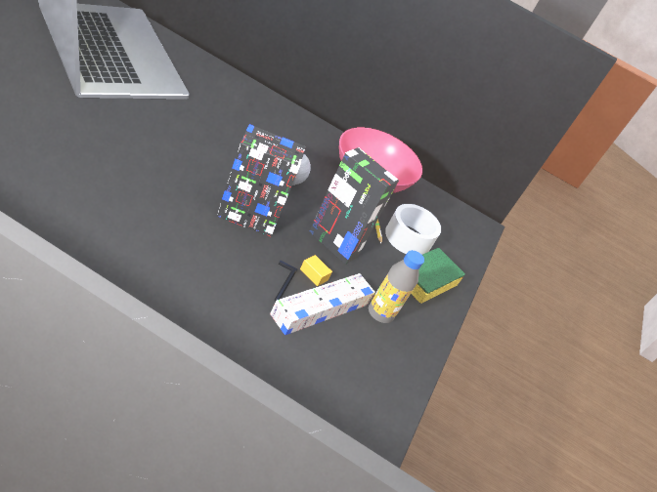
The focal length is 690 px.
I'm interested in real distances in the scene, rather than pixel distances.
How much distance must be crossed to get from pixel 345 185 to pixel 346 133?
0.968ft

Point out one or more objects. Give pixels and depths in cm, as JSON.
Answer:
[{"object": "box", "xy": [353, 204], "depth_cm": 116.4}, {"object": "block", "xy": [316, 270], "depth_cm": 115.2}, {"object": "laptop", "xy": [110, 52], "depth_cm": 141.9}]

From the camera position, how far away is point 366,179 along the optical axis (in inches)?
44.39

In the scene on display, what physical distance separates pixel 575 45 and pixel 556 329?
1.391 m

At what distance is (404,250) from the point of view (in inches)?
51.37

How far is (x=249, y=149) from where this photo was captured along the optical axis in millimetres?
1099

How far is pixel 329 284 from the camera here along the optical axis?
1125 millimetres

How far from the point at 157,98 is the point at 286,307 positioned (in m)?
0.580

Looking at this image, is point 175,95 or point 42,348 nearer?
point 42,348

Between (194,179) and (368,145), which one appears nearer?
(194,179)

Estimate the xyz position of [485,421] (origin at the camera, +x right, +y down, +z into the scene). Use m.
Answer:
(0.486, 0.543, 2.134)

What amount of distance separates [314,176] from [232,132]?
0.621 feet

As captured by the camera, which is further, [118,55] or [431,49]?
[431,49]

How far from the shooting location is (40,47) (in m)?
1.369

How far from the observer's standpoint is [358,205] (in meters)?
1.158

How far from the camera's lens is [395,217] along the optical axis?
1301mm

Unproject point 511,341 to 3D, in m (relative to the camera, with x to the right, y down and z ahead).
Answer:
(0.649, 0.337, 2.441)

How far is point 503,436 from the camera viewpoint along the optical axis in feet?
6.936
